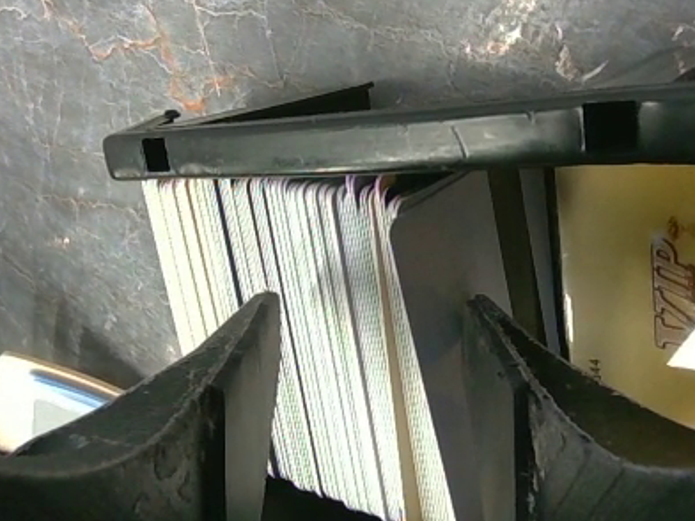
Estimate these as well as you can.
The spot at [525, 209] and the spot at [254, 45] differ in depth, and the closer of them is the spot at [525, 209].
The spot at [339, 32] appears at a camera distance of 7.8 inches.
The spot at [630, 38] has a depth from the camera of 6.1 inches.
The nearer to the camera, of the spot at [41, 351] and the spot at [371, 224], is the spot at [371, 224].
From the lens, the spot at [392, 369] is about 6.0 inches away.
